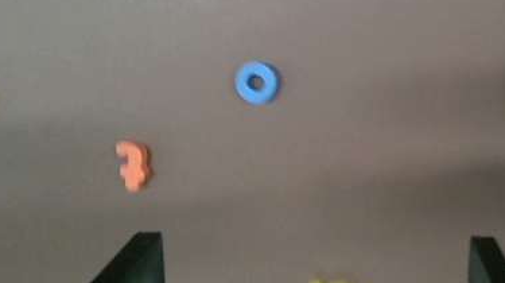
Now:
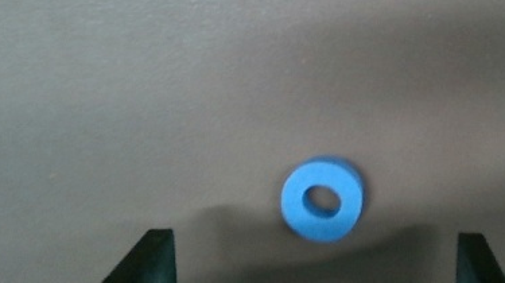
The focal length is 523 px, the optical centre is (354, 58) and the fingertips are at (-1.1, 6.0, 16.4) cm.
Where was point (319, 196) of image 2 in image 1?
[255, 80]
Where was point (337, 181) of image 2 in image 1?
[264, 74]
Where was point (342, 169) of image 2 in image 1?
[268, 68]
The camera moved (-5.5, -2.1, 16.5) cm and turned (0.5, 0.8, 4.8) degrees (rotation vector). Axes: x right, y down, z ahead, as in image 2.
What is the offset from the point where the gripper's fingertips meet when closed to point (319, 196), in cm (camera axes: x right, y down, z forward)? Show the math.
In image 1: (255, 80)
Lens distortion: small
Without the rotation = (255, 80) rotated by (-0.5, -0.8, -4.8) degrees = (250, 93)
Parallax in y = 93 − 196 = -103 px
Pixels from centre = 93 − 58 = 35 px
Depth = (focal length × move down − pixels from centre × move ahead) / parallax = (523 × (-2.1) − 35 × 16.5) / (-103) = (-1098.3 − 577.5) / (-103) = -1675.8 / (-103) = 16.3 cm
Right of the camera = (x − centre x) × depth / focal length = (319 − 354) × 16.3 / 523 = -1.1 cm
Down from the camera = (y − centre y) × depth / focal length = (196 − 58) × 16.3 / 523 = 4.3 cm
Offset = (right, down, depth) − fingertips = (-1.1, 4.3, 16.3) − (-1.1, 6.0, 16.4) = (0.0, -1.7, -0.1) cm
Between the fingers? maybe
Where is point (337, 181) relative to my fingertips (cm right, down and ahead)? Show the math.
In image 1: (264, 74)
Lens distortion: small
Without the rotation = (264, 74) rotated by (-0.5, -0.8, -4.8) degrees = (258, 86)
Parallax in y = 86 − 181 = -95 px
Pixels from centre = 86 − 58 = 28 px
Depth = (focal length × move down − pixels from centre × move ahead) / parallax = (523 × (-2.1) − 28 × 16.5) / (-95) = (-1098.3 − 462) / (-95) = -1560.3 / (-95) = 16.4 cm
Right of the camera = (x − centre x) × depth / focal length = (337 − 354) × 16.4 / 523 = -0.5 cm
Down from the camera = (y − centre y) × depth / focal length = (181 − 58) × 16.4 / 523 = 3.9 cm
Offset = (right, down, depth) − fingertips = (-0.5, 3.9, 16.4) − (-1.1, 6.0, 16.4) = (0.6, -2.1, 0.0) cm
Between the fingers? no
